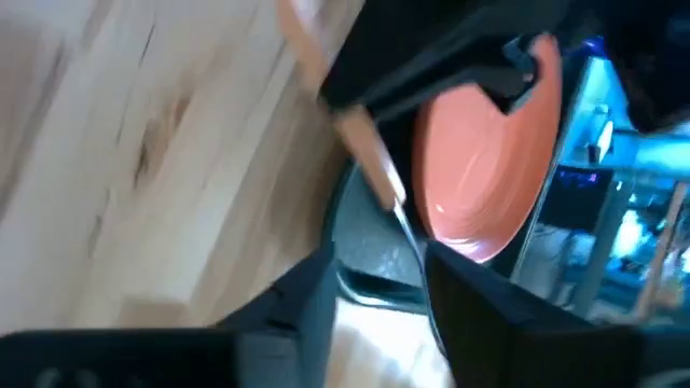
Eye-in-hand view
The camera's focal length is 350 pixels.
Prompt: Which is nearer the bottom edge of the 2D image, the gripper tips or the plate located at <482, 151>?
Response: The gripper tips.

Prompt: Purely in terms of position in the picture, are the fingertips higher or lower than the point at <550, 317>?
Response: Higher.

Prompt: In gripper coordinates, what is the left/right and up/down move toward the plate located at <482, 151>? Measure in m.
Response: 0.128 m to the right, 0.031 m down.

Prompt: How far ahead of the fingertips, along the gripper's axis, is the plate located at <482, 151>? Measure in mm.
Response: About 270 mm.

